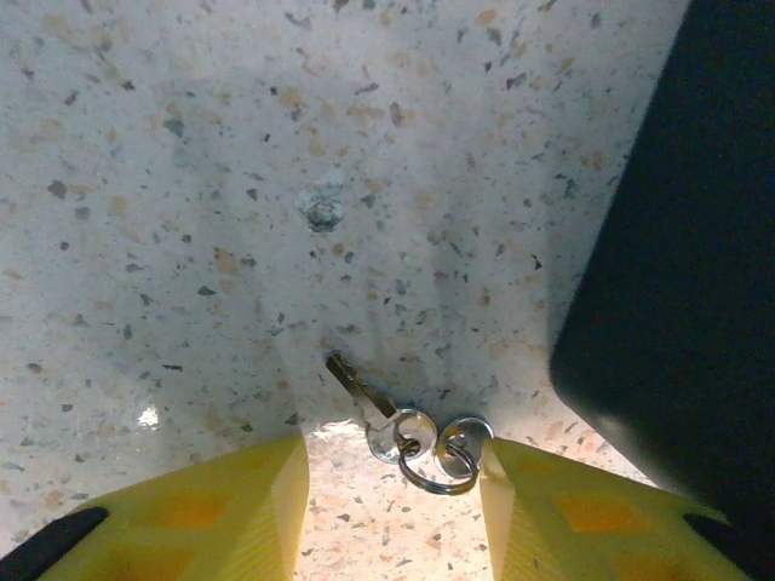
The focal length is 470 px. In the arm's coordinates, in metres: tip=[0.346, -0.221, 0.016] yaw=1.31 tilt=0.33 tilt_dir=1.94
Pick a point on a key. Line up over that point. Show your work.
Key: at (355, 384)
Where the gripper would land: (388, 451)
Error right in the picture ≈ -0.007 m
Error up in the picture ≈ 0.017 m
Picture right, in the arm's axes = (cos(yaw), sin(yaw)) = (cos(1.31), sin(1.31)) = (0.258, 0.966)
Picture up, in the arm's axes = (-sin(yaw), cos(yaw)) = (-0.966, 0.258)
Move = error right × picture right + error up × picture up = -0.007 × (0.258, 0.966) + 0.017 × (-0.966, 0.258) = (-0.018, -0.002) m
Target = tip + move = (0.346, -0.221) + (-0.018, -0.002) = (0.328, -0.223) m
Length of the move = √((-0.018)² + (-0.002)²) = 0.018 m
Lined up before the move (within 0.02 m)? 0.018 < 0.02, so yes
